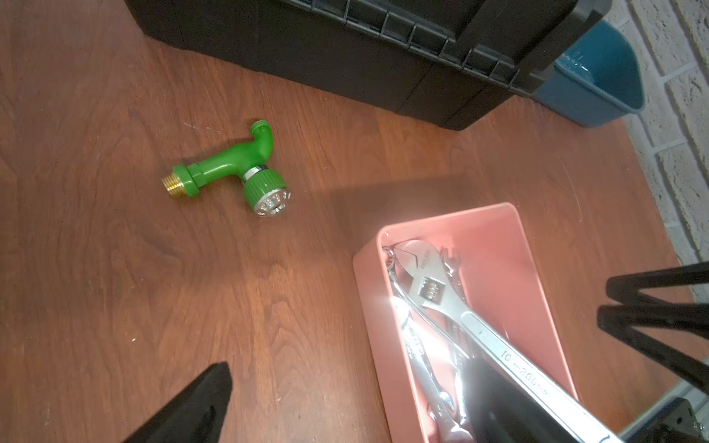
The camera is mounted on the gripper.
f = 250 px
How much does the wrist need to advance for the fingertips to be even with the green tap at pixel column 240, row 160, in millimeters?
Close to 163 mm.
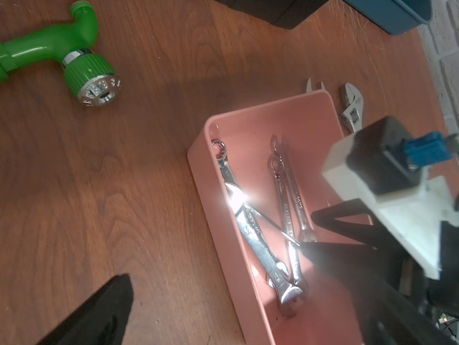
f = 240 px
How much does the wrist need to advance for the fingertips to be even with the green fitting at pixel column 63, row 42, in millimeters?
Close to 146 mm.
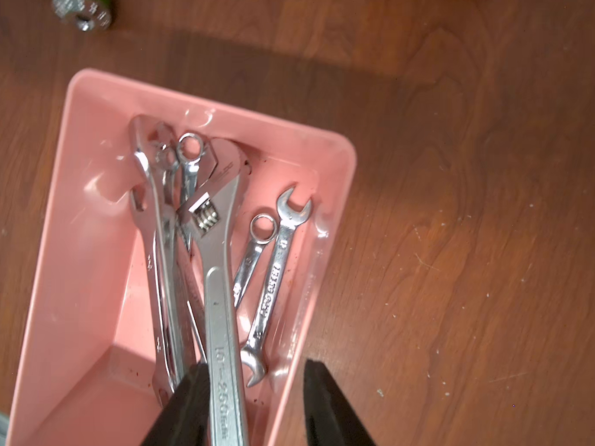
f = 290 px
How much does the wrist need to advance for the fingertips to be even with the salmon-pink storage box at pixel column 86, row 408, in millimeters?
Close to 73 mm.
